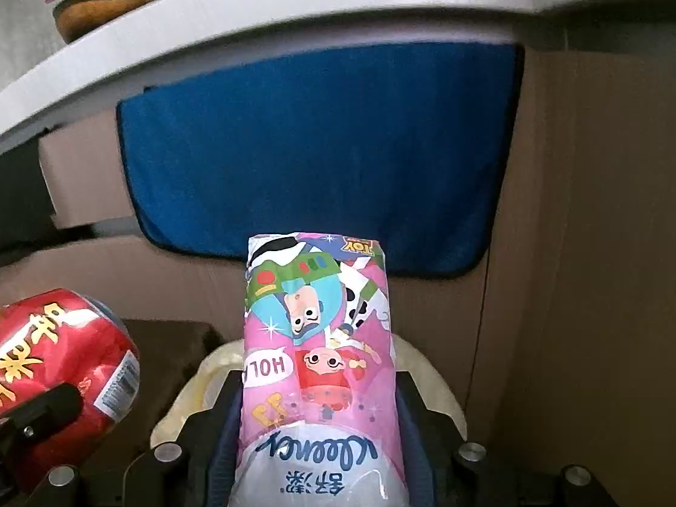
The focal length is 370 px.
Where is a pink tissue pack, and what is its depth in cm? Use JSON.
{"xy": [321, 462], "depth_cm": 8.6}
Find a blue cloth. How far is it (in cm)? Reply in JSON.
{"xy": [385, 143], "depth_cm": 28.7}
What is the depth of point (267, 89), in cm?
28.0
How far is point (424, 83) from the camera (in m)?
0.254
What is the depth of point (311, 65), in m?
0.263
